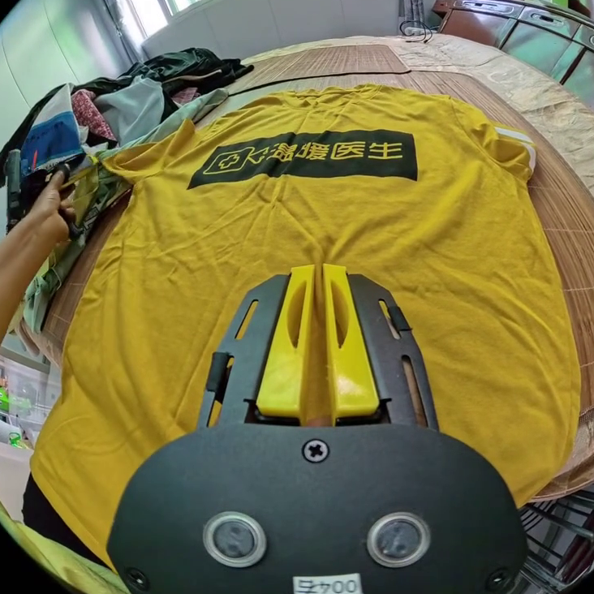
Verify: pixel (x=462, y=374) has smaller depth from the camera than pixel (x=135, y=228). yep
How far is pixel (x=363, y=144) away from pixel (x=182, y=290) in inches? 13.0 inches
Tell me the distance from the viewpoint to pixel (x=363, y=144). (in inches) 11.5 inches
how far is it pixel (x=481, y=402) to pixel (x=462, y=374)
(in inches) 1.2 inches
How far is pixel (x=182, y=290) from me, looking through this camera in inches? 10.2 inches
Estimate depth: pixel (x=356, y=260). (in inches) 8.5 inches
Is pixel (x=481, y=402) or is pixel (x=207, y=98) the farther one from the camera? pixel (x=207, y=98)
